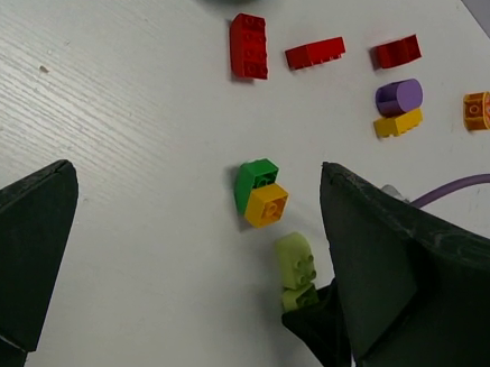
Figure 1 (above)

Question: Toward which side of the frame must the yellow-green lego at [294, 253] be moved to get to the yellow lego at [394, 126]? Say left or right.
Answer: right

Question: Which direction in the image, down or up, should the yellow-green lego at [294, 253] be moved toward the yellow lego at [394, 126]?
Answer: up

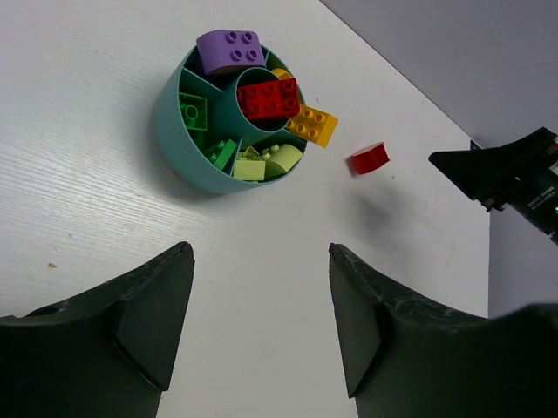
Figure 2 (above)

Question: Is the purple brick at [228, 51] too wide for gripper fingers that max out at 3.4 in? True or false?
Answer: false

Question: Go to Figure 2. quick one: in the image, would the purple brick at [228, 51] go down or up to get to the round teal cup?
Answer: down

